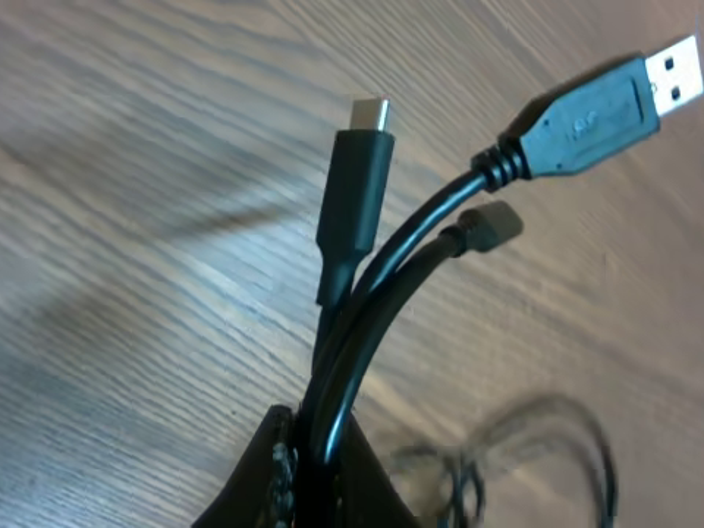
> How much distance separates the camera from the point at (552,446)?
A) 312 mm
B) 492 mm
A) 312 mm
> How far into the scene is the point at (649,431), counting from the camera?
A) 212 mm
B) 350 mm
B) 350 mm
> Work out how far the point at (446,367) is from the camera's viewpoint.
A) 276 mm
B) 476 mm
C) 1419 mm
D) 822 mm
A) 276 mm
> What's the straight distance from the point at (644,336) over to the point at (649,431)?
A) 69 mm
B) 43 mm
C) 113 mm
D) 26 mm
A) 69 mm
